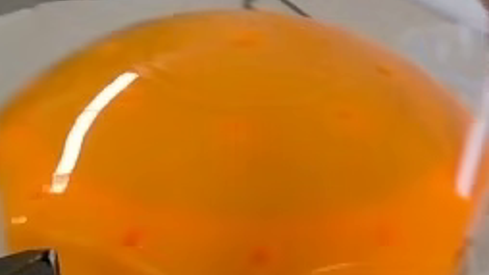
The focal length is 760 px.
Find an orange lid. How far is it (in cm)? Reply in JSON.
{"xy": [233, 175], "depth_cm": 17.6}
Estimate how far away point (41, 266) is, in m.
0.096
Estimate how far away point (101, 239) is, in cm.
17.4
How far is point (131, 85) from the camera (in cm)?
20.1
